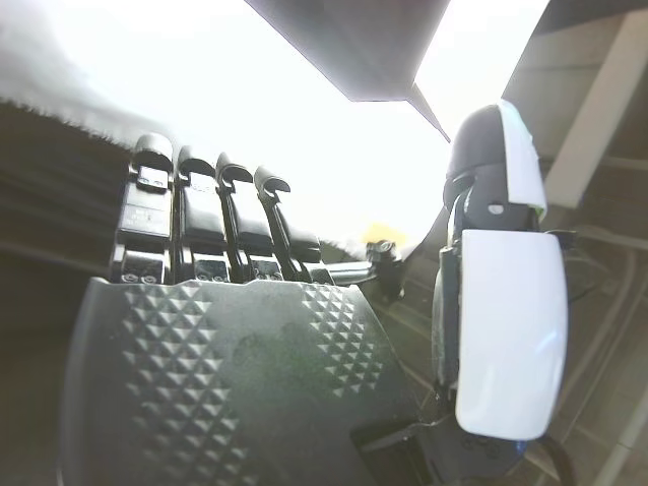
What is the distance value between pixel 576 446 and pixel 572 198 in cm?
140.4

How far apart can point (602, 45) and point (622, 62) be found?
0.511 ft

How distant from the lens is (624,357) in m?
1.799

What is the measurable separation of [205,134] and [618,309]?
2335 millimetres

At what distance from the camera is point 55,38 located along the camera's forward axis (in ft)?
1.064

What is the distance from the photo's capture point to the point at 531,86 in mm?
1984

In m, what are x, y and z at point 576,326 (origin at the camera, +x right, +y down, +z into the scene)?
(1.516, 0.500, 1.921)

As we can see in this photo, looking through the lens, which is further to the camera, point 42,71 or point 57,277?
point 57,277

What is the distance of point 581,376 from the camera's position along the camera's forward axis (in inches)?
70.32

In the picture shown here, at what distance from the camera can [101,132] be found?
0.414 m

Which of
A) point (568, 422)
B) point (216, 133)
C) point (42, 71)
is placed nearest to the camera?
point (42, 71)

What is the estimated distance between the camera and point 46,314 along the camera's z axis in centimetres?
50.0

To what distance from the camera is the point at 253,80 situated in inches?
17.61

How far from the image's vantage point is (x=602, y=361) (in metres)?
1.821

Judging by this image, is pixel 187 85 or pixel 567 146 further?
pixel 567 146

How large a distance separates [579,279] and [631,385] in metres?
0.658

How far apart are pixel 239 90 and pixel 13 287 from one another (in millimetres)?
415

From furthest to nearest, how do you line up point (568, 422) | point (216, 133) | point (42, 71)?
point (568, 422) → point (216, 133) → point (42, 71)

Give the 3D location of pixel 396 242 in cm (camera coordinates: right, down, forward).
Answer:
(10.1, 0.0, 46.8)

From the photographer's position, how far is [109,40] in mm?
353

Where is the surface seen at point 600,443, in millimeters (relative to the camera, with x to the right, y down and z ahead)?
(1566, 1130, 1727)

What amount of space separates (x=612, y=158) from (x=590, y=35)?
75.3cm
